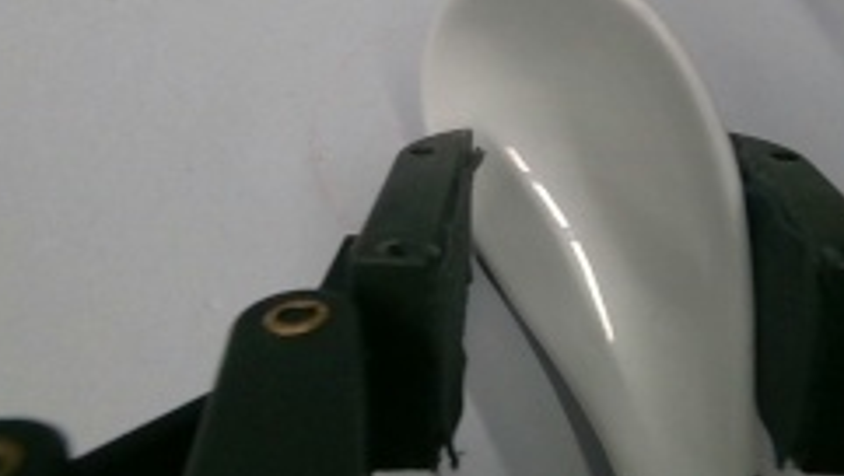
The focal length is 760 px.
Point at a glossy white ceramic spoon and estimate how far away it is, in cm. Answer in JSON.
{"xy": [607, 208], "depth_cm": 9.0}
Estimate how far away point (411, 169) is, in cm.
8.6
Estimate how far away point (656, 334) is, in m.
0.085
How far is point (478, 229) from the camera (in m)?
0.095
